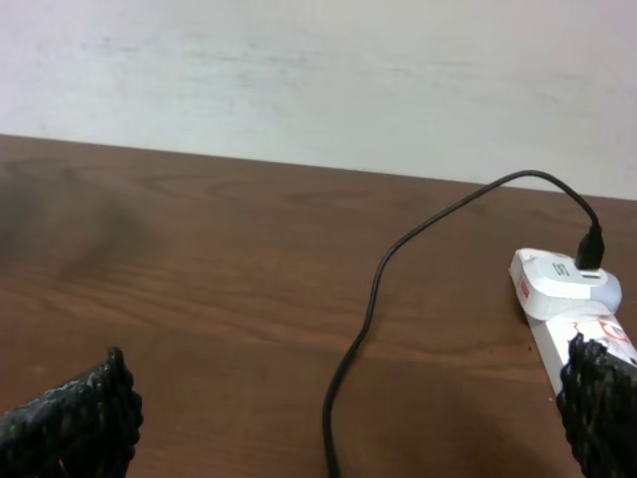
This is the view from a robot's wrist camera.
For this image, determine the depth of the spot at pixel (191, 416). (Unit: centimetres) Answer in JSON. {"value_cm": 27.6}
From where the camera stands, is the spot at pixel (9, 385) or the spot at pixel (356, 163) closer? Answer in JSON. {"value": "spot at pixel (9, 385)"}
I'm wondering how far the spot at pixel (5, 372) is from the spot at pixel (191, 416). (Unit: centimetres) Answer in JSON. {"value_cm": 13.6}
